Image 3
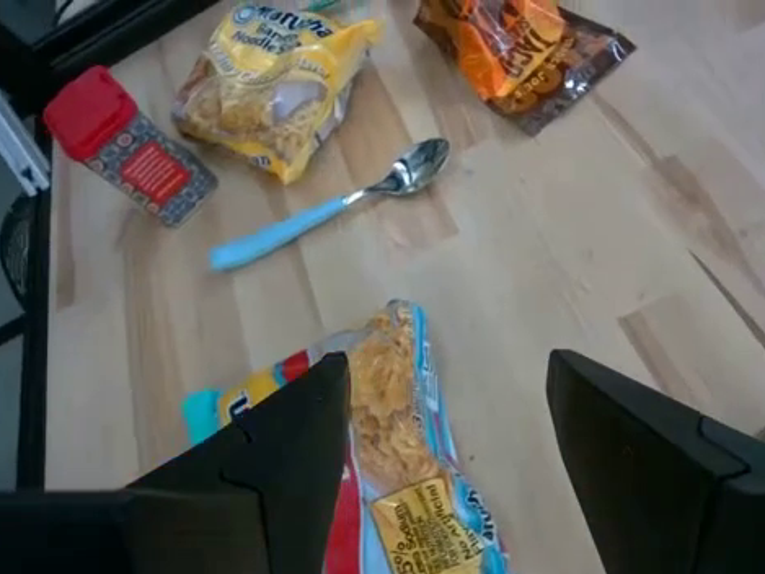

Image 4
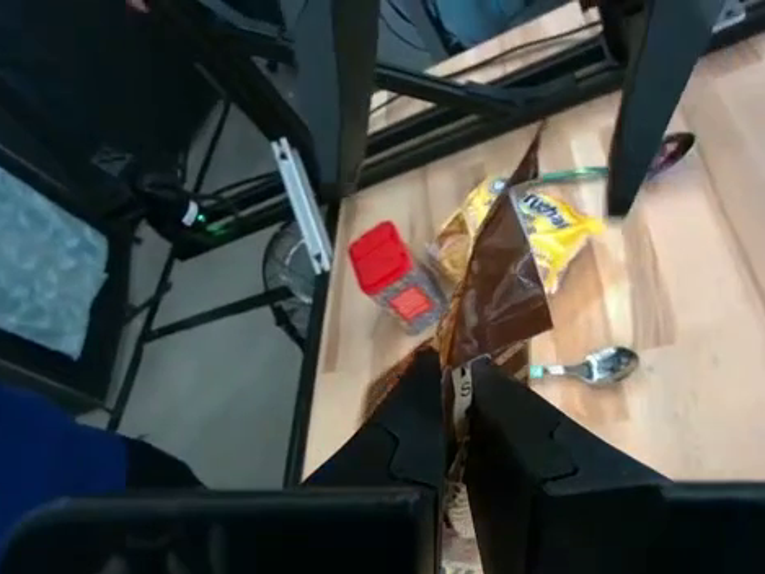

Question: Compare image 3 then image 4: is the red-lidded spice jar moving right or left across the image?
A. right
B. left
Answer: A. right

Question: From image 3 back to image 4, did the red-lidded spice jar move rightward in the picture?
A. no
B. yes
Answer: B. yes

